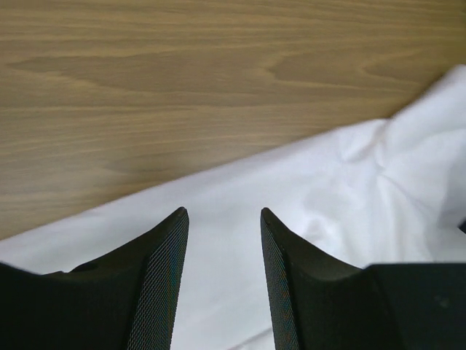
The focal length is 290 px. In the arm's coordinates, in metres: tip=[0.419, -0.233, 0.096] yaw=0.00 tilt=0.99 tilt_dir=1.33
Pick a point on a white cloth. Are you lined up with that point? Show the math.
White cloth: at (373, 191)
Spot straight below the gripper: (192, 210)
Gap right in the picture ≈ 0.180 m
Gap up in the picture ≈ 0.015 m
Picture right, in the arm's axes = (cos(yaw), sin(yaw)) = (cos(0.00), sin(0.00)) = (1.000, 0.000)
Picture up, in the arm's axes = (-sin(yaw), cos(yaw)) = (0.000, 1.000)
Move = gap right * picture right + gap up * picture up = 0.180 * (1.000, 0.000) + 0.015 * (0.000, 1.000) = (0.180, 0.015) m
Goal = tip + move = (0.419, -0.233) + (0.180, 0.015) = (0.599, -0.218) m
Length of the move = sqrt(0.180^2 + 0.015^2) = 0.181 m
Lined up (within 0.02 m)? 0.181 >= 0.02, so no
